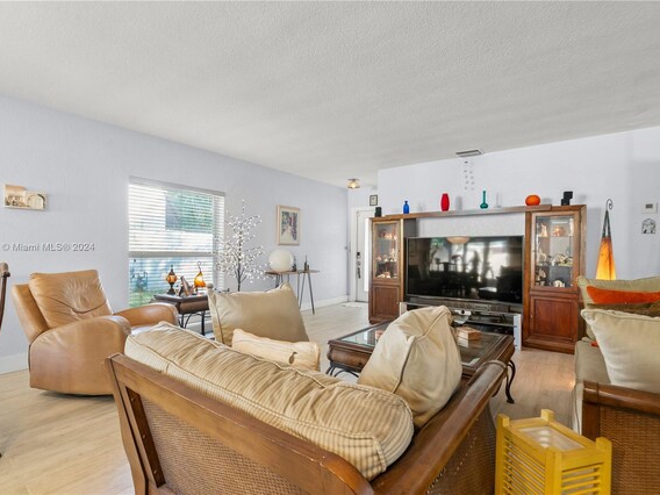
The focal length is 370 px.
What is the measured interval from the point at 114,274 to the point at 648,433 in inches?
167

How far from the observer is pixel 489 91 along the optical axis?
3.05m

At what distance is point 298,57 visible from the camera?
249cm

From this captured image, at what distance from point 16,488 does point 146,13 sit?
8.16 ft

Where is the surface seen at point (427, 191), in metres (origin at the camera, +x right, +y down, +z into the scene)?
(1.40, -0.82, 5.39)

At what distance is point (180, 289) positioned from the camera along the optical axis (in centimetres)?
403

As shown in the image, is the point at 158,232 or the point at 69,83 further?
the point at 158,232

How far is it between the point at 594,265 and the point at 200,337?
181 inches

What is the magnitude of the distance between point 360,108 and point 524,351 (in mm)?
3134

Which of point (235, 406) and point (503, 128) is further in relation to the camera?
point (503, 128)

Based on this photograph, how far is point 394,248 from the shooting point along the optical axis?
5.34m

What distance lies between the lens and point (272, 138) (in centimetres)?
426

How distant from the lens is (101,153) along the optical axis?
3741mm

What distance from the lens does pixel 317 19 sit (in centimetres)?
210

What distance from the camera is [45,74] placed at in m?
2.71

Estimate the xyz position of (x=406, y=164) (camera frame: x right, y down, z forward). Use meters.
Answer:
(1.12, -1.23, 5.49)

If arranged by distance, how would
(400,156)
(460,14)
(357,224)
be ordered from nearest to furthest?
(460,14), (400,156), (357,224)

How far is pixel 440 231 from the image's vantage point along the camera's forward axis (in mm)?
5235

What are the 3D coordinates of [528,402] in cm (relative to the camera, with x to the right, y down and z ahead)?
(140, 110, 266)

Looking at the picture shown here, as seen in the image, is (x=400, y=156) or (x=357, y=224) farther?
(x=357, y=224)

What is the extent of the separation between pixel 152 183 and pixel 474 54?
3507 millimetres

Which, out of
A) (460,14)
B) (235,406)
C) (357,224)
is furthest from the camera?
(357,224)

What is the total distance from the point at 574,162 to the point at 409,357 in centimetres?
453
